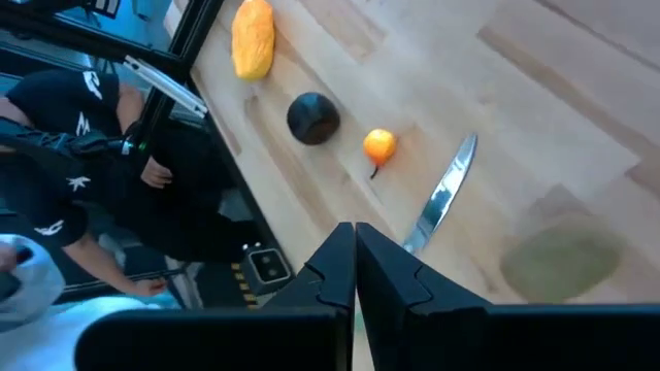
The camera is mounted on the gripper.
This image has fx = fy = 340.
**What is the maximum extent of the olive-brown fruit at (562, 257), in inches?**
around 2.9 in

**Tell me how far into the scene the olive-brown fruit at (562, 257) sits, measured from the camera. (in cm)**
around 24.1 cm

